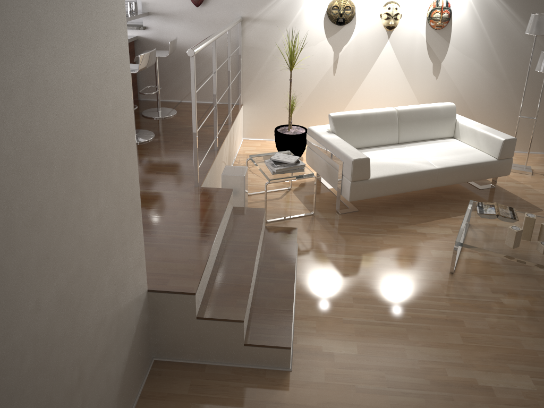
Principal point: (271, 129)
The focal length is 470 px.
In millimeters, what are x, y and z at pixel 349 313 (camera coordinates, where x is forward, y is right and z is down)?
(2914, 487, 1150)

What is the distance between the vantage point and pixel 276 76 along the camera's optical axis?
5.55 m

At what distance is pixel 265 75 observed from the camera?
219 inches

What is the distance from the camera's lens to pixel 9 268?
124 centimetres

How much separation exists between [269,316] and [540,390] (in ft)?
4.76

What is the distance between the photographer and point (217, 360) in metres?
2.51

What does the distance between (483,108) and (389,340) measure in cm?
361

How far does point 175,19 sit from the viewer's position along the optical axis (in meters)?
5.43

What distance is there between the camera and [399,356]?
2.59 meters

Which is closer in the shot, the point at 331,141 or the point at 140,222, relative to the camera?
the point at 140,222

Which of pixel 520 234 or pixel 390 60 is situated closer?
pixel 520 234

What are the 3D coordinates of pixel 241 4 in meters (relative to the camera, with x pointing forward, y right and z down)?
(5.31, -0.34, -1.43)

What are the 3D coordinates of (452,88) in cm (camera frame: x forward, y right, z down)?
(543, 210, -47)

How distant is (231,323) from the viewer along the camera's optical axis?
7.95 feet

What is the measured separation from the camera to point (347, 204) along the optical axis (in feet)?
14.0

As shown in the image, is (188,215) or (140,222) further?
(188,215)

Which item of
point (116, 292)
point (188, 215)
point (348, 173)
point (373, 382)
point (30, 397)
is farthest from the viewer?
point (348, 173)

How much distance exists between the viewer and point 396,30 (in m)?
5.27

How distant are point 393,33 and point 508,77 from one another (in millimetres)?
1421

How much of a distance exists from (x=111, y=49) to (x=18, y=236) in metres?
0.82

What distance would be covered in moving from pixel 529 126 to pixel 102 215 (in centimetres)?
524

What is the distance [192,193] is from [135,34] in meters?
2.83

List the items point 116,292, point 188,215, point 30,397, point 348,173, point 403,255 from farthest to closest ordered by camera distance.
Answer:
1. point 348,173
2. point 403,255
3. point 188,215
4. point 116,292
5. point 30,397
